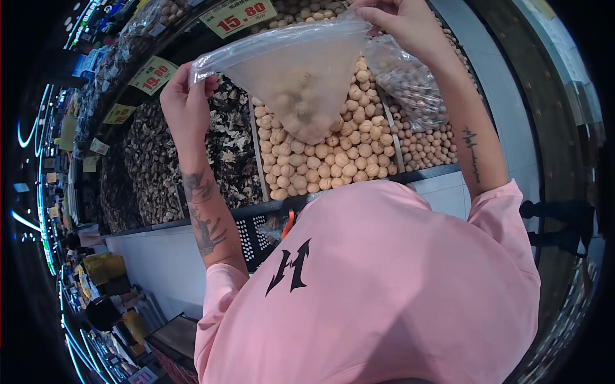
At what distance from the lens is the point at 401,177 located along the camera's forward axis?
0.512 metres

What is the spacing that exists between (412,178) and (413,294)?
429 mm

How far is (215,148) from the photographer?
56.0 centimetres

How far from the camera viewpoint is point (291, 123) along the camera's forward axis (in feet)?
1.411

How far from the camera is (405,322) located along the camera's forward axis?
0.125m

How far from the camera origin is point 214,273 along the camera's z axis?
0.930 feet

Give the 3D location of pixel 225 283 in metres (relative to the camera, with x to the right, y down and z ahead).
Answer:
(-0.132, 0.144, 0.252)

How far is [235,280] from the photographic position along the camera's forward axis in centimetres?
26.2

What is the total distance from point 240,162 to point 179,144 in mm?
377

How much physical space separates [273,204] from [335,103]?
0.354 m

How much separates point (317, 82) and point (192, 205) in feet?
1.259

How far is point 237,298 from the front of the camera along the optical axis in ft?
0.714

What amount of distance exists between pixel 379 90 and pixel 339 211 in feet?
1.236

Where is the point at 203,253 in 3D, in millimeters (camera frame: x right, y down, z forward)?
(-197, 116, 301)

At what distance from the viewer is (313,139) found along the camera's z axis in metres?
0.474

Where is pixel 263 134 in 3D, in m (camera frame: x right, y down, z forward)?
(-0.142, -0.158, 0.541)

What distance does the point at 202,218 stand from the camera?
0.902 feet

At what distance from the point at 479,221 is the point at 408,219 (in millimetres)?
115
